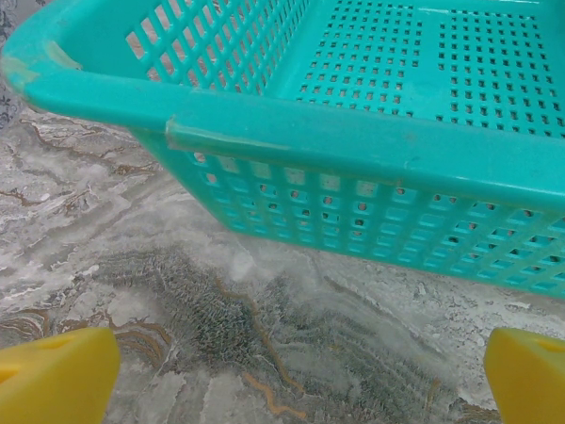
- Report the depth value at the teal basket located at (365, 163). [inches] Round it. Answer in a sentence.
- The distance from the camera to the teal basket located at (365, 163) is 3 inches.
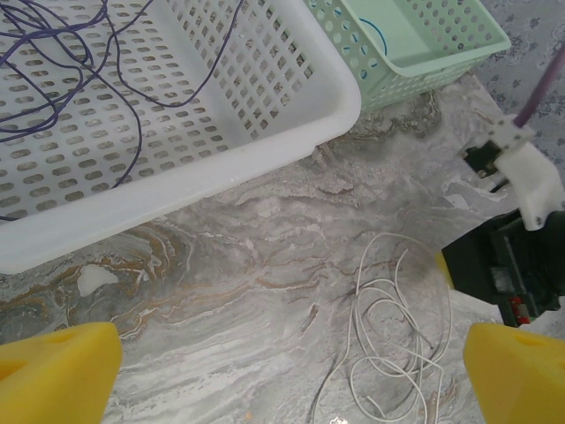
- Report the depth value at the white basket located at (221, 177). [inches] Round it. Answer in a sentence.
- The distance from the camera to the white basket located at (221, 177) is 6 inches.
